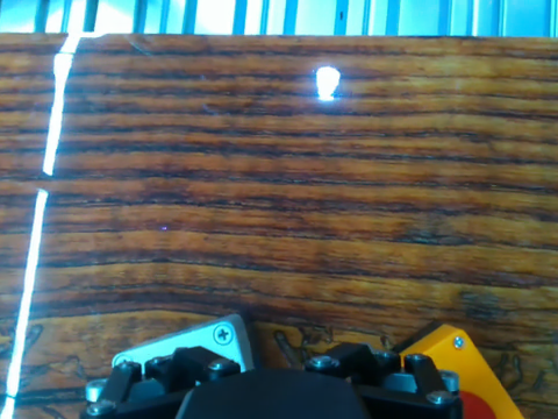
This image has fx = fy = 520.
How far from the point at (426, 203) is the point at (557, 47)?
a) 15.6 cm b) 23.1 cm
a
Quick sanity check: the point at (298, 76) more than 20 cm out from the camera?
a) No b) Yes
b
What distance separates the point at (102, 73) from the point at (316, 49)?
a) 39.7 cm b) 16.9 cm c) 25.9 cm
b
